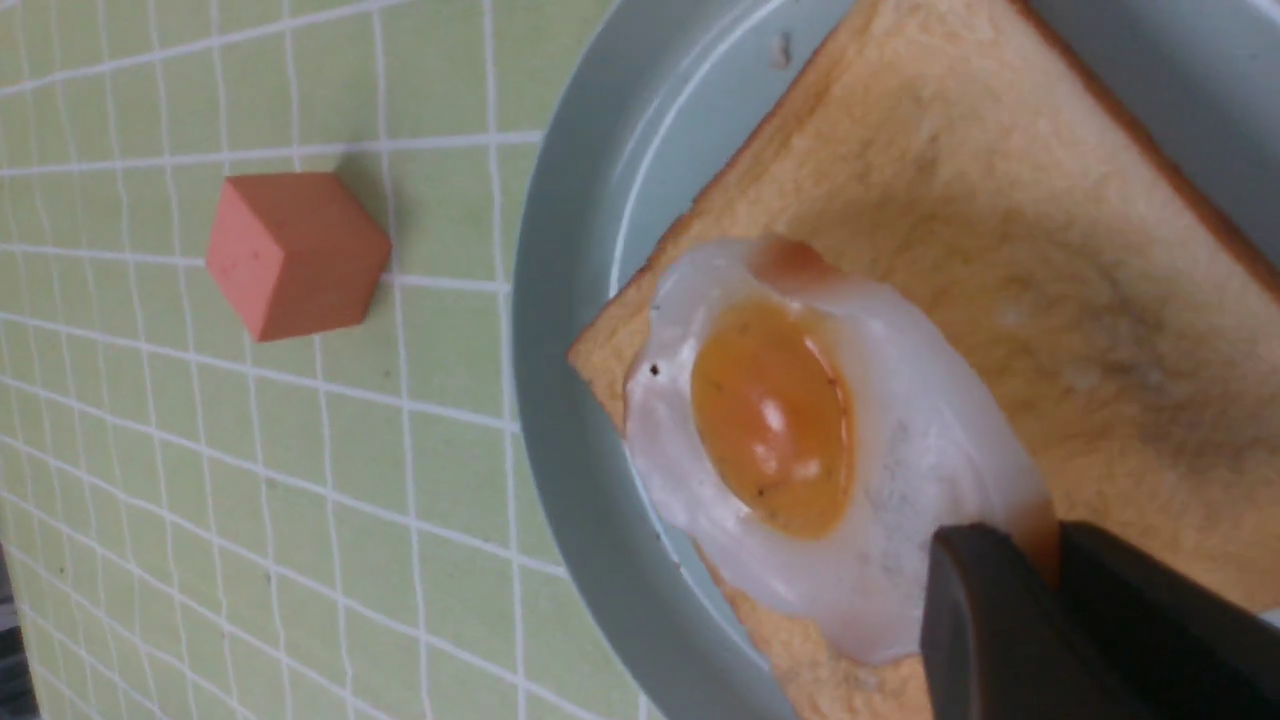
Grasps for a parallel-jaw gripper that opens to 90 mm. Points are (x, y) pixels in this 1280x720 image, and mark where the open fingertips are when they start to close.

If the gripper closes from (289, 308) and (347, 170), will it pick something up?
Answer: Yes

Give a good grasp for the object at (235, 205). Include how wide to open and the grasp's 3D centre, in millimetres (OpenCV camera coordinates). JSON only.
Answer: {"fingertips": [[312, 341], [348, 172]], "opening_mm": 64, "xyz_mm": [-106, -37, 292]}

